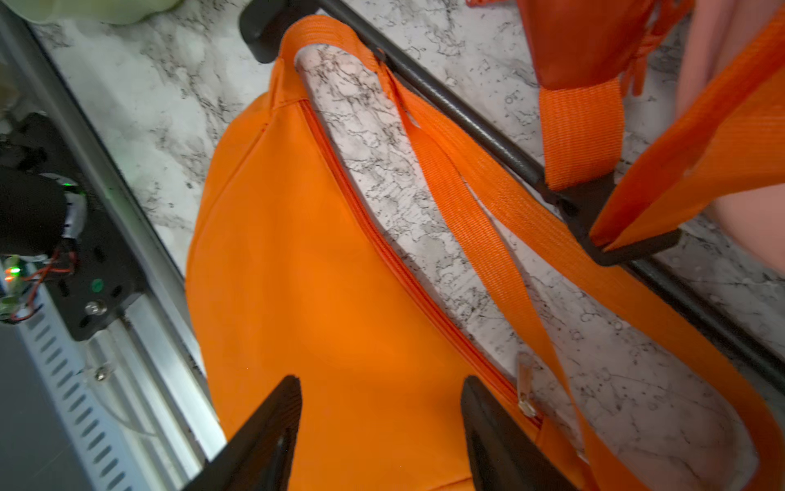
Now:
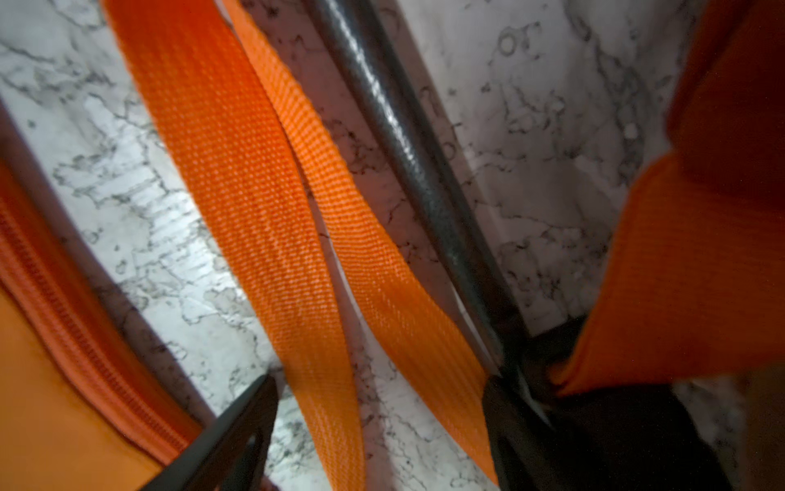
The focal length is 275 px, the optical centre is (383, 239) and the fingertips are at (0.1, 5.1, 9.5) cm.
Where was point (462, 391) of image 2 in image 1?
[558, 243]
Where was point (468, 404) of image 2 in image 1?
[564, 248]
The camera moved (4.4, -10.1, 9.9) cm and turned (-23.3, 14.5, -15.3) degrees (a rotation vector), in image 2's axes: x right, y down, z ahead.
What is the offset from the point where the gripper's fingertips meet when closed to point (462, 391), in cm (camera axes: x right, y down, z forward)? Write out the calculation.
Same point in image 1: (558, 243)
Lens distortion: small
With the camera's turn undone = (558, 243) rotated by (23.3, -14.5, 15.3) degrees = (485, 168)
Disparity in y = 168 - 391 = -223 px
Pixels from centre = 168 - 239 = -71 px
Depth = (focal length * move down - pixels from centre * move ahead) / disparity = (275 * (-10.1) - (-71) * 9.9) / (-223) = (-2777.5 - (-702.9)) / (-223) = -2074.6 / (-223) = 9.3 cm
Right of the camera ≈ 2.7 cm
Down from the camera ≈ 4.8 cm
From the fingertips = (right, down, depth) - fingertips = (2.7, 4.8, 9.3) - (0.1, 5.1, 9.5) = (2.6, -0.3, -0.2) cm
Between the fingers? maybe
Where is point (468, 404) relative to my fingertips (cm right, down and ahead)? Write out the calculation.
Same point in image 1: (564, 248)
Lens distortion: small
With the camera's turn undone = (564, 248) rotated by (23.3, -14.5, 15.3) degrees = (488, 174)
Disparity in y = 174 - 404 = -230 px
Pixels from centre = 174 - 239 = -65 px
Depth = (focal length * move down - pixels from centre * move ahead) / disparity = (275 * (-10.1) - (-65) * 9.9) / (-230) = (-2777.5 - (-643.5)) / (-230) = -2134 / (-230) = 9.3 cm
Right of the camera ≈ 2.9 cm
Down from the camera ≈ 5.2 cm
From the fingertips = (right, down, depth) - fingertips = (2.9, 5.2, 9.3) - (0.1, 5.1, 9.5) = (2.8, 0.1, -0.2) cm
Between the fingers? maybe
